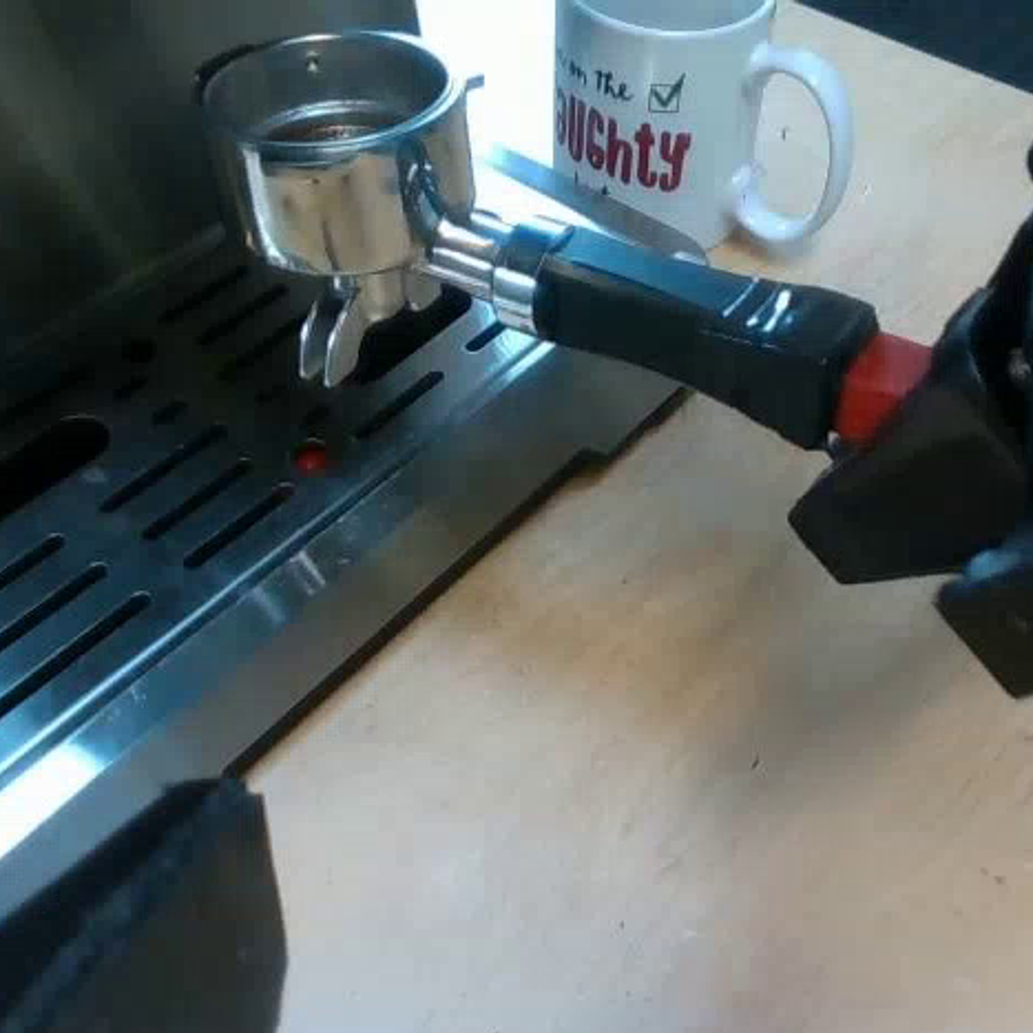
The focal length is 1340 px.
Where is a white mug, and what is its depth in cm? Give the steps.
Location: (658, 98)
Opposite edges: (556, 123), (850, 123)
Apparent size = 850 − 556 = 294 px
Physical size ≈ 11.2 cm
Distance = focal length × physical size / apparent size = 1340 × 11.2 / 294 = 51.0 cm
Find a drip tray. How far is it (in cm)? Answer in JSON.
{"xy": [175, 531], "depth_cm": 35.2}
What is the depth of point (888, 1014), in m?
0.339
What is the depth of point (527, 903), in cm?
35.2
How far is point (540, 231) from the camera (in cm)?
31.0
